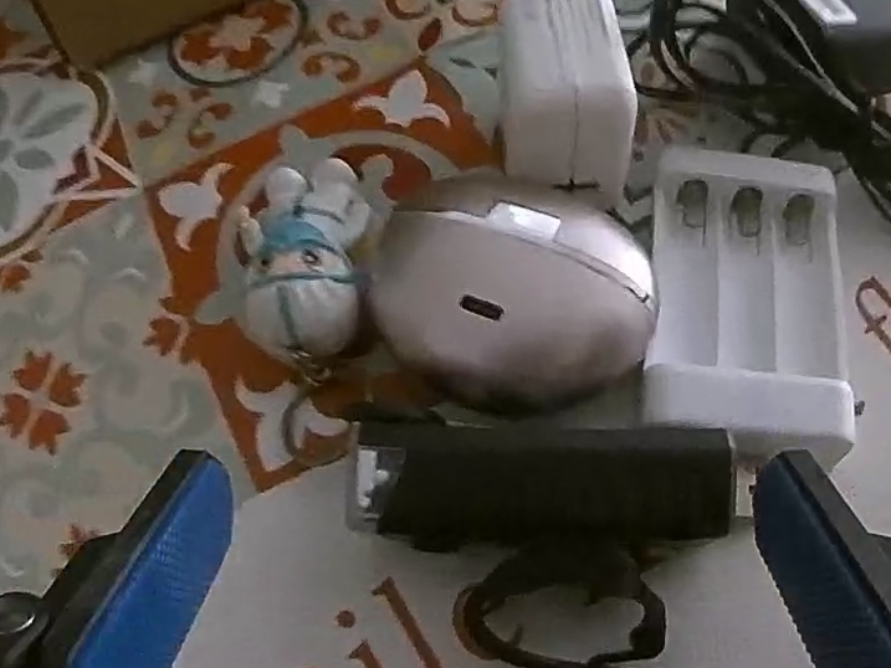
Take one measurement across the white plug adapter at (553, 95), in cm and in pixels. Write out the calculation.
Physical size ≈ 2.9 cm
Edges: (500, 95), (636, 95)
Size in the image = 636 - 500 = 136 px
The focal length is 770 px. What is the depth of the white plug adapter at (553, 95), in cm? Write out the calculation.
Depth = focal length · physical size / size in the image = 770 · 2.9 / 136 = 16.4 cm
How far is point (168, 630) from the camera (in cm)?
8.6
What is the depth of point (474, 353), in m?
0.148
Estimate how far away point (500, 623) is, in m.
0.142
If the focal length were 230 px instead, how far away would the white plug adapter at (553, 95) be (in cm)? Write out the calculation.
Depth = focal length · physical size / size in the image = 230 · 2.9 / 136 = 4.9 cm
